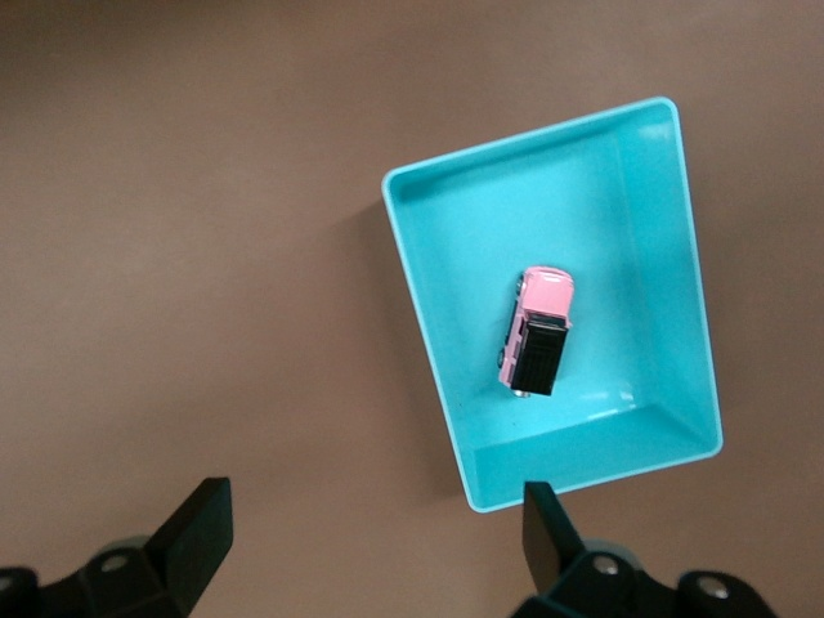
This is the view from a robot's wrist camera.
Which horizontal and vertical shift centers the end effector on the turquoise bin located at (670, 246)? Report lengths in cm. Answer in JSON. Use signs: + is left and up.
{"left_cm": -24, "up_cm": 8}
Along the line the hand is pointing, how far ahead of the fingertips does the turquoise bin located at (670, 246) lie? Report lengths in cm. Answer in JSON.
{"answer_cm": 28}
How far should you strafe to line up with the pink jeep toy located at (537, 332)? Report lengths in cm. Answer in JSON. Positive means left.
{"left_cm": -13}
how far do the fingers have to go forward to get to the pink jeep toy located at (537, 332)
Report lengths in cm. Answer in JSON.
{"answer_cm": 31}
